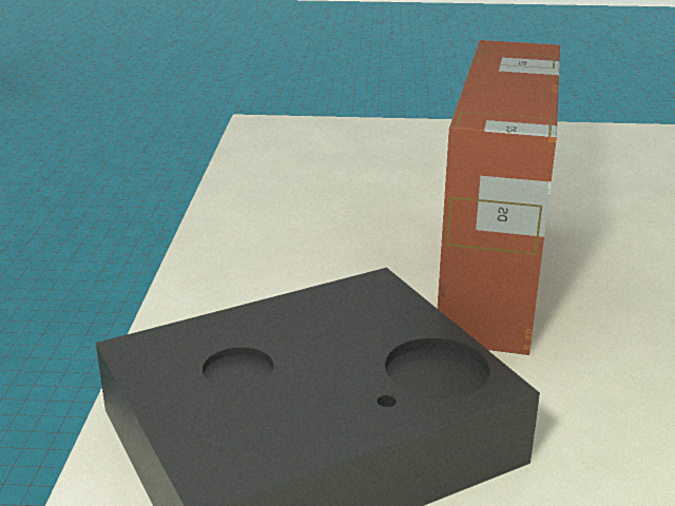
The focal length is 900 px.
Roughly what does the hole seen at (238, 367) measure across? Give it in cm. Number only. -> 3
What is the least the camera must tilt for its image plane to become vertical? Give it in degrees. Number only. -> 28
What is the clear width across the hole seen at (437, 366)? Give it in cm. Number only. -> 5
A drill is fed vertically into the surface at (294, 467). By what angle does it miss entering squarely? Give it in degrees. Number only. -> 0
